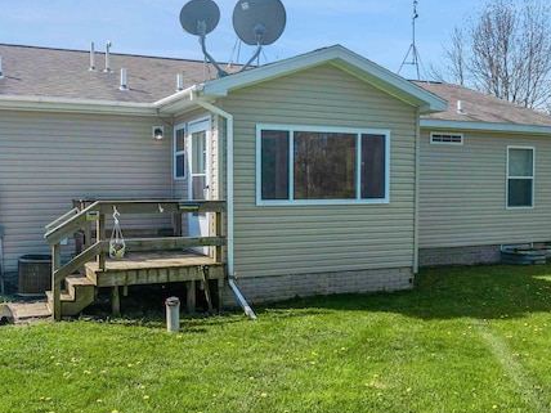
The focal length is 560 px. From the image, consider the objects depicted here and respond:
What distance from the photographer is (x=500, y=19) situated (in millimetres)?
24525

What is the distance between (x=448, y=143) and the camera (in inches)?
468

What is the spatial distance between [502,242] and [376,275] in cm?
513

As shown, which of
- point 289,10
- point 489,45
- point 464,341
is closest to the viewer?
point 464,341

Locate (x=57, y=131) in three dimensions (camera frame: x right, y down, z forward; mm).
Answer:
(-3397, -1165, 8471)

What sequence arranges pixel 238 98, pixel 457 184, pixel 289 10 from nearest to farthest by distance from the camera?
pixel 238 98
pixel 289 10
pixel 457 184

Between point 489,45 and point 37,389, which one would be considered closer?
point 37,389

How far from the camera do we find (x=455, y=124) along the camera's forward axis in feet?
38.1

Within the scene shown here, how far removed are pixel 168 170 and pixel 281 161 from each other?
230cm

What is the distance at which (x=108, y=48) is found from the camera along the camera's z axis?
10.6m

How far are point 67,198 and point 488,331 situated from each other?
20.5 ft

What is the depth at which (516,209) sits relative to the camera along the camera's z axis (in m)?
12.8

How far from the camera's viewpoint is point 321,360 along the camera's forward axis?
5.27 m

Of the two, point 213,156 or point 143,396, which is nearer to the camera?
point 143,396

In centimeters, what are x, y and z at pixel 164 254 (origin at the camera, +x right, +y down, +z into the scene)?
(-169, 72, 832)

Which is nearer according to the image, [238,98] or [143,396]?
[143,396]

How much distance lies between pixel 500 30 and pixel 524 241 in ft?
47.9

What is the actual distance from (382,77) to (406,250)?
2705 mm

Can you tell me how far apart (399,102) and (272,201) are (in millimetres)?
2673

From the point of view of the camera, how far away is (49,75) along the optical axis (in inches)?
372

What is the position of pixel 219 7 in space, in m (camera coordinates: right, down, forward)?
(-0.91, -3.19, 9.01)

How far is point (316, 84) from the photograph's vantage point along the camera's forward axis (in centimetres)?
818

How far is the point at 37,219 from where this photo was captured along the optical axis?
331 inches
